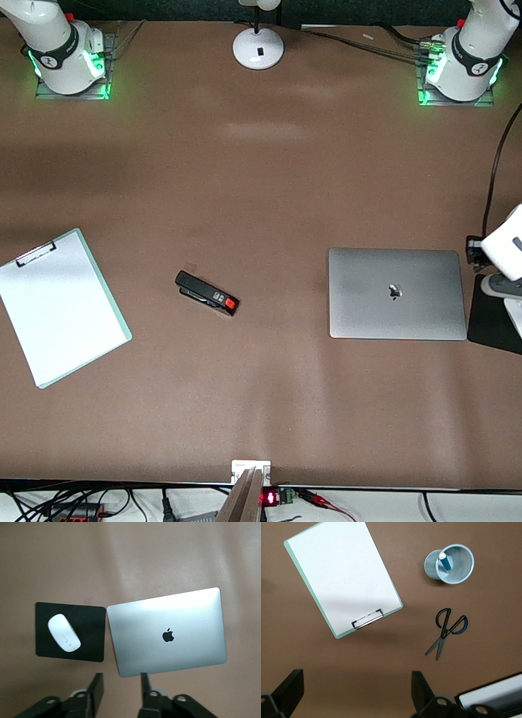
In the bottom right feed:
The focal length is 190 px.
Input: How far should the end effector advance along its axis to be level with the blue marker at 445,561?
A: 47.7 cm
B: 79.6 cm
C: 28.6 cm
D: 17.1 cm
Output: C
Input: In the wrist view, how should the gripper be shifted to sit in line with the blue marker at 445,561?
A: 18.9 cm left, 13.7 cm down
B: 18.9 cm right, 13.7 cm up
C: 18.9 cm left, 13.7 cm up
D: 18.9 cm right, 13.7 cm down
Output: B
